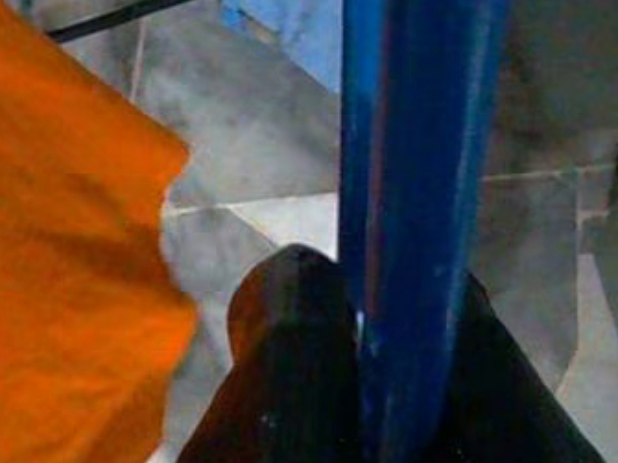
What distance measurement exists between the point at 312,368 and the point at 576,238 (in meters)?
0.737

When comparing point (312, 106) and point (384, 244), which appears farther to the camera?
point (312, 106)

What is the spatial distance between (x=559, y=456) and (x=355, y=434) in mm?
17

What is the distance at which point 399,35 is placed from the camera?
0.053 m

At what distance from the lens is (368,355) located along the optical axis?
0.061 m

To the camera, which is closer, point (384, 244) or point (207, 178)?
point (384, 244)

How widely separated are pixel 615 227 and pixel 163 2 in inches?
19.66

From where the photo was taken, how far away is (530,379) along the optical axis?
6.8 cm

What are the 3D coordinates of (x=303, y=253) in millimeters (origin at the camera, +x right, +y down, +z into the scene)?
(-1, 3, 91)

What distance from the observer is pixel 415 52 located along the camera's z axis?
0.174ft

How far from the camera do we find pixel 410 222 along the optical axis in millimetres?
56

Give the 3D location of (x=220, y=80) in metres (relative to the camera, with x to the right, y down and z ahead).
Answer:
(-0.094, -0.161, 0.790)

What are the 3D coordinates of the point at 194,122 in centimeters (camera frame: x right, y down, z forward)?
(-12.1, -11.5, 78.7)

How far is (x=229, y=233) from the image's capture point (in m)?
0.771

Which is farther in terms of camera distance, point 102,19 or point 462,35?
point 102,19

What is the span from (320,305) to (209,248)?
0.701m

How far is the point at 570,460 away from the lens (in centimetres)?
6.1

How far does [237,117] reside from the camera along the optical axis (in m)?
0.785

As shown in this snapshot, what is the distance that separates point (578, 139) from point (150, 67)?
0.453 meters

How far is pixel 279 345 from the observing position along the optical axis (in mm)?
70
